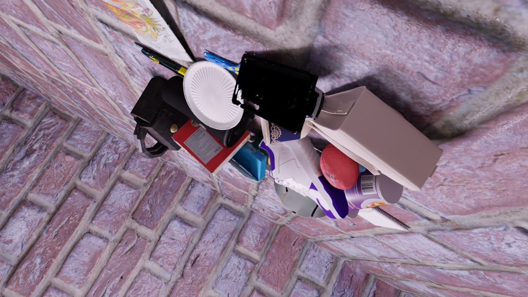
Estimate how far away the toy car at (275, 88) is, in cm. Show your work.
Edges: (236, 79), (316, 105)
Physical size across the view ≈ 13.9 cm
Size in the image = √((316 - 236)² + (105 - 79)²) = 84 px
Focal length ≈ 380 px
Depth = focal length × physical size / size in the image = 380 × 13.9 / 84 = 62.9 cm
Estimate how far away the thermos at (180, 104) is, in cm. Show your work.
Edges: (162, 90), (244, 132)
Physical size across the view ≈ 22.3 cm
Size in the image = √((244 - 162)² + (132 - 90)²) = 92 px
Depth = focal length × physical size / size in the image = 380 × 22.3 / 92 = 92.1 cm
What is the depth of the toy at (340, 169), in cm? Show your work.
Edges: (320, 156), (356, 182)
Physical size across the view ≈ 8.7 cm
Size in the image = √((356 - 320)² + (182 - 156)²) = 44 px
Depth = focal length × physical size / size in the image = 380 × 8.7 / 44 = 75.1 cm
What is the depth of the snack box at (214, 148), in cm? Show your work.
Edges: (190, 118), (233, 156)
Physical size across the view ≈ 14.6 cm
Size in the image = √((233 - 190)² + (156 - 118)²) = 57 px
Depth = focal length × physical size / size in the image = 380 × 14.6 / 57 = 97.3 cm
